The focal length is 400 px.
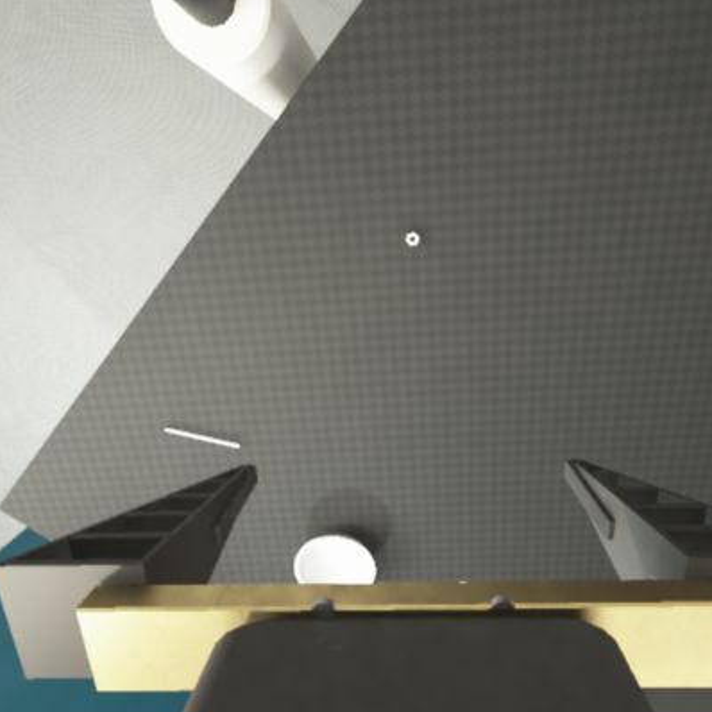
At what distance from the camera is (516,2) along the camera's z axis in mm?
279

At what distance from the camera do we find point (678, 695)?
1.747 feet

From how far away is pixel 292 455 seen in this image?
451mm

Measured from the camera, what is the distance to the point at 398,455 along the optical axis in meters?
0.435

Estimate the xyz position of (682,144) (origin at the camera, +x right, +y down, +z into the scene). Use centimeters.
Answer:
(27.8, -17.9, 29.4)

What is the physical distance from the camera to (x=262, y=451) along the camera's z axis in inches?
17.87

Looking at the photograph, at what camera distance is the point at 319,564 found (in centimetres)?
49.4

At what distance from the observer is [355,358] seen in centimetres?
40.2

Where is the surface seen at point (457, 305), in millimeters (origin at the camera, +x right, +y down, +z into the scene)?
(101, -50, 369)

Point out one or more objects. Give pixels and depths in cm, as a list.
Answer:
- bowl (335, 560): 49.0 cm

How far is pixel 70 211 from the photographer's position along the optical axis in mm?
1134
